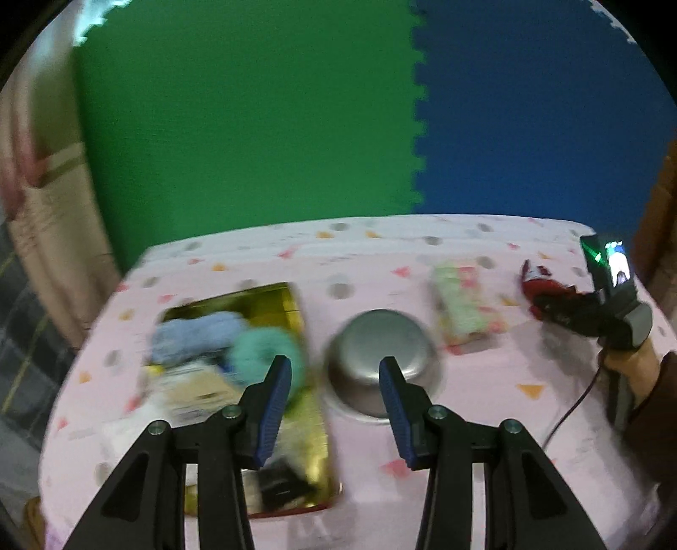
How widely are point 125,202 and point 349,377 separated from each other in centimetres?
67.0

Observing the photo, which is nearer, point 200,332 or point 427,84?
point 200,332

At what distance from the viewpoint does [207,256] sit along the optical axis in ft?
1.501

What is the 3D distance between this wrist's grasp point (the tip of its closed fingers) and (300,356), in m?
0.128

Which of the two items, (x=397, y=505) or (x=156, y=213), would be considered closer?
(x=397, y=505)

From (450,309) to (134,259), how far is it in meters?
0.760

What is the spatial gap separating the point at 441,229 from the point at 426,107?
0.243 meters

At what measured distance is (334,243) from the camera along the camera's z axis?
0.443m

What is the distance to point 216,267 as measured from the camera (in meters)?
0.426

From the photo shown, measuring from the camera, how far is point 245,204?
1.631ft

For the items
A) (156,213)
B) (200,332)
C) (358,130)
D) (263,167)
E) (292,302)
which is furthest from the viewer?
(156,213)

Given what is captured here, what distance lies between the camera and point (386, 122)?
401 millimetres

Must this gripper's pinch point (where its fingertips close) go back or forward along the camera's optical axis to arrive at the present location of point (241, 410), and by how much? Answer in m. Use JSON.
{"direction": "back", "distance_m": 0.054}

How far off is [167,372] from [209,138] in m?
0.450

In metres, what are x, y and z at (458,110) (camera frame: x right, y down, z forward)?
(0.238, -0.349, 0.367)

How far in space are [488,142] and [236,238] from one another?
563 millimetres

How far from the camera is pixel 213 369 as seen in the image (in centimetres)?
19.5

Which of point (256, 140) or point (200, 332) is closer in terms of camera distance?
point (200, 332)

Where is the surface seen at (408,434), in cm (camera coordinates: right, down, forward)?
(2.3, 4.4, 7.0)

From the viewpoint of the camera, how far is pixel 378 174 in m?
0.470

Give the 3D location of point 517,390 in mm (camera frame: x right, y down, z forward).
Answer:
(197, 106, 213)

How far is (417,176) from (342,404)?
17.62 inches

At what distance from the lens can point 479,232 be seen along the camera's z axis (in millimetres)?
447

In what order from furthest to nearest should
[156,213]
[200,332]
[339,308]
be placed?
[156,213], [339,308], [200,332]

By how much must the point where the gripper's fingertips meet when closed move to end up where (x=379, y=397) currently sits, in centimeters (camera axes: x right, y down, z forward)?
(4.0, 5.7, 8.1)

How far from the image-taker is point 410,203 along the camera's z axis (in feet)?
1.671

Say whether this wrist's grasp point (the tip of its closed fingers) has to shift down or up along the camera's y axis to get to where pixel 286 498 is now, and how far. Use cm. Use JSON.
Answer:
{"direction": "down", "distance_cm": 11.5}
